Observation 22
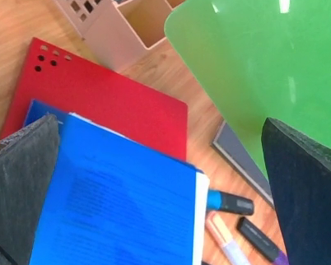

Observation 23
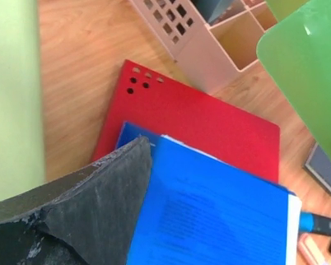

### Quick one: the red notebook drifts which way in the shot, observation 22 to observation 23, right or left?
Right

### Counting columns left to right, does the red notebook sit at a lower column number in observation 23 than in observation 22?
No

